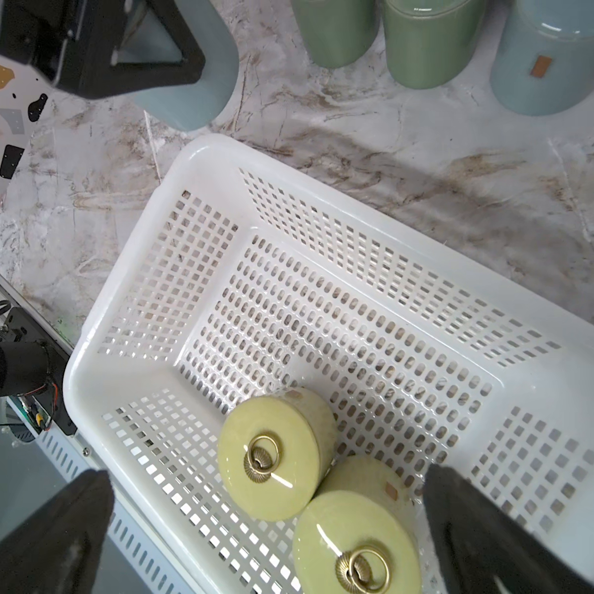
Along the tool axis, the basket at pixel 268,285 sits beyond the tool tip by 25.8 centimeters.
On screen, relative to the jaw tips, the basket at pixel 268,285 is higher.
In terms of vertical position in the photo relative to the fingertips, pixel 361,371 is further up.
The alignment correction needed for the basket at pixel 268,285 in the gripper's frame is 0.4 centimeters left and 6.2 centimeters down.
